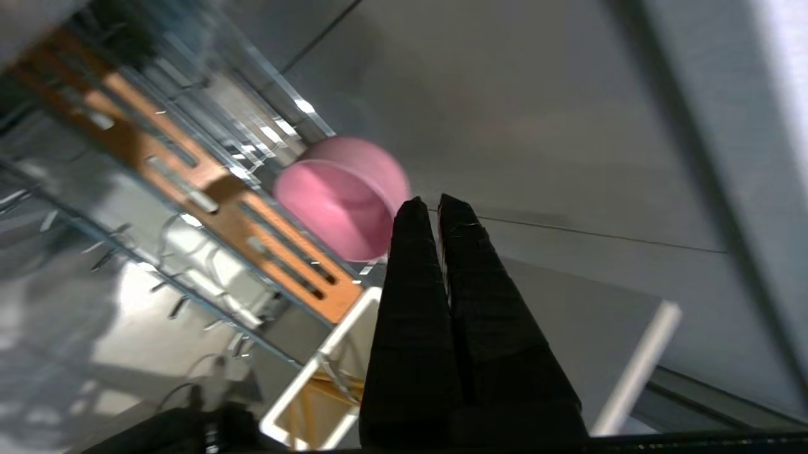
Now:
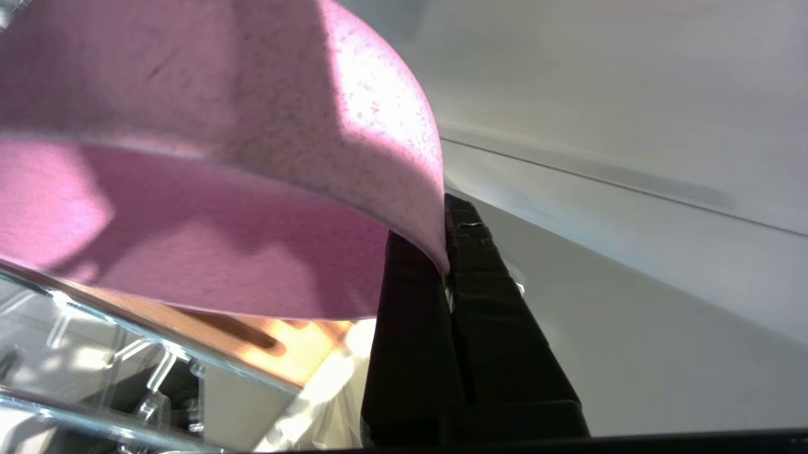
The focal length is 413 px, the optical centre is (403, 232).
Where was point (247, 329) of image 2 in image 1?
[319, 293]
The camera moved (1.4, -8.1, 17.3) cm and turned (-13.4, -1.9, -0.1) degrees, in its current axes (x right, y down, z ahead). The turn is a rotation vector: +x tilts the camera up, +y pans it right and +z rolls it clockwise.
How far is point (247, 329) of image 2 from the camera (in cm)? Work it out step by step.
Match in image 1: (319, 293)
Lens distortion: small
Without the rotation = (319, 293) rotated by (13.4, 1.9, 0.1) degrees = (334, 196)
Disparity in y = 196 − 329 = -133 px
Pixels from centre = 196 − 232 = -36 px
Depth = (focal length × move down − pixels from centre × move ahead) / disparity = (413 × (-8.1) − (-36) × 17.3) / (-133) = (-3345.3 − (-622.8)) / (-133) = -2722.5 / (-133) = 20.5 cm
